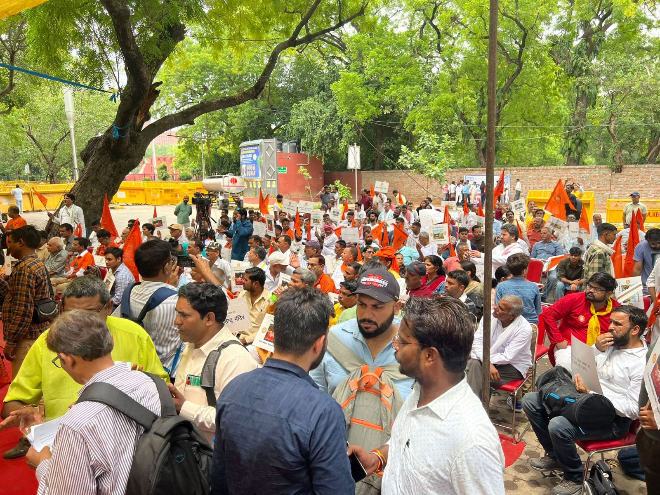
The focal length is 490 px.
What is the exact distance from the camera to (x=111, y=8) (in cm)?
823

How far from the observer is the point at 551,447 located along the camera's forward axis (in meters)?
4.07

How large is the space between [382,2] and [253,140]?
21.6 m

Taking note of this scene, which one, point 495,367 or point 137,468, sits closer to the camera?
point 137,468

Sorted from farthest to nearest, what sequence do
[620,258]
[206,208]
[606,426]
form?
[206,208] > [620,258] > [606,426]

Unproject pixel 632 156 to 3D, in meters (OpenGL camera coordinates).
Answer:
(16.99, 5.10, -27.31)

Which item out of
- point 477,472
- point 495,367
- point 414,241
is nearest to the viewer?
point 477,472

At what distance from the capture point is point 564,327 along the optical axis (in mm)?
5121

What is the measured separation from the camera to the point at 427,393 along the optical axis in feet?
6.47

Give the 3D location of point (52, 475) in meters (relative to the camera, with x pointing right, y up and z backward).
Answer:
(-1.06, -0.87, -1.86)

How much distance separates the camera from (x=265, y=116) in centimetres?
3494

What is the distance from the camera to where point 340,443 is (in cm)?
186

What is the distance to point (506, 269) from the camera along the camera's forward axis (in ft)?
21.2

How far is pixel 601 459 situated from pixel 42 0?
17.0ft

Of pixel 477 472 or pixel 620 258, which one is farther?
pixel 620 258

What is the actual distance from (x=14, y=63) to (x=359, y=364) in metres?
15.5

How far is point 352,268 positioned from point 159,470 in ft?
13.6

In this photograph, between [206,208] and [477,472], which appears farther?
[206,208]

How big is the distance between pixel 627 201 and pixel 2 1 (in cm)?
2038

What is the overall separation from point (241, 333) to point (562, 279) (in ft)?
16.7

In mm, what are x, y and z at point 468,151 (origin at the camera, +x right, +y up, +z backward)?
(8469, 5869, -29812)

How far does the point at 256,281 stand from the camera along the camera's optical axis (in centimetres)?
504

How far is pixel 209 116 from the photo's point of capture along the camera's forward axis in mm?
35031
